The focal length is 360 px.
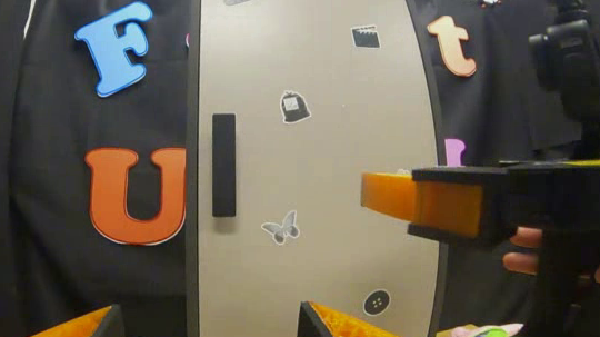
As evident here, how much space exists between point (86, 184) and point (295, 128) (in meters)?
0.649

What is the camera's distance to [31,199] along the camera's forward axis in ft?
2.464

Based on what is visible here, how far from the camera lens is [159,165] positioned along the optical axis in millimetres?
846

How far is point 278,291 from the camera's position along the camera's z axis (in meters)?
0.454

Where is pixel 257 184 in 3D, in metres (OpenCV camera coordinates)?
(-0.055, 0.023, 0.462)

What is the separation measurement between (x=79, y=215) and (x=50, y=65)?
0.534 metres

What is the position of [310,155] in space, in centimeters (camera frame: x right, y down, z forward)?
(1.5, -2.0, 48.1)

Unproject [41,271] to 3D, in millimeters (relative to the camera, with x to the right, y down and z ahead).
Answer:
(-684, 343, 747)

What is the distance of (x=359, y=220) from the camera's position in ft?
1.596

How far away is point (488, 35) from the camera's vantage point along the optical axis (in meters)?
1.164

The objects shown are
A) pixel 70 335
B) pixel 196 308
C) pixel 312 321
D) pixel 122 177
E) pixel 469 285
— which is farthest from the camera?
pixel 469 285

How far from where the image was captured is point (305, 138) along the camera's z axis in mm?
482

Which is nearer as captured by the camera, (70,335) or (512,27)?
(70,335)

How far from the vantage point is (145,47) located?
36.72 inches

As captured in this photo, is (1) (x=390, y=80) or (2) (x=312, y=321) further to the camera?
(1) (x=390, y=80)

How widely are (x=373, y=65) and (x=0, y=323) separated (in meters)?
1.089

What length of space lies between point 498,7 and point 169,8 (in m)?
1.302

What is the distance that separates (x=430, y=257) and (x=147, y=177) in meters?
0.686

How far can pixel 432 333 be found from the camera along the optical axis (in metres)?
0.488

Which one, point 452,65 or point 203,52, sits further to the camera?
point 452,65

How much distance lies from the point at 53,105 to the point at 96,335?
0.979 meters

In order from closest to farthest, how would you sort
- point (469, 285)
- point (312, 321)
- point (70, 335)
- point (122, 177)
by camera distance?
point (70, 335), point (312, 321), point (122, 177), point (469, 285)

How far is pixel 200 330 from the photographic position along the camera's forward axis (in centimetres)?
42.5
